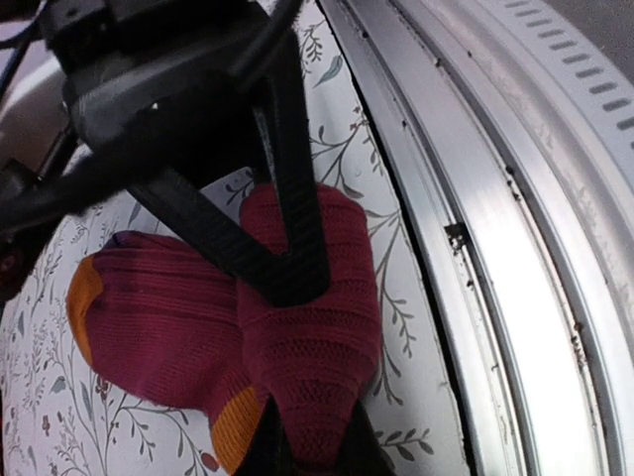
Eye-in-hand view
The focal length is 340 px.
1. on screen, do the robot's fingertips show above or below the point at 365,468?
The robot's fingertips appear above the point at 365,468 in the picture.
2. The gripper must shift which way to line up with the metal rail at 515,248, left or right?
In the photo, the metal rail at 515,248 is found to the right of the gripper.
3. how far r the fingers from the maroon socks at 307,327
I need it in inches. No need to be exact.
The Euclidean distance from the gripper fingertips to the maroon socks at 307,327 is 1 in.
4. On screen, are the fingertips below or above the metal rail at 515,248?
In the photo, the fingertips are below the metal rail at 515,248.
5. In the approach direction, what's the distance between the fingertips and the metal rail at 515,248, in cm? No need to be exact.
Along where the gripper points, the separation between its tips and the metal rail at 515,248 is 3 cm.
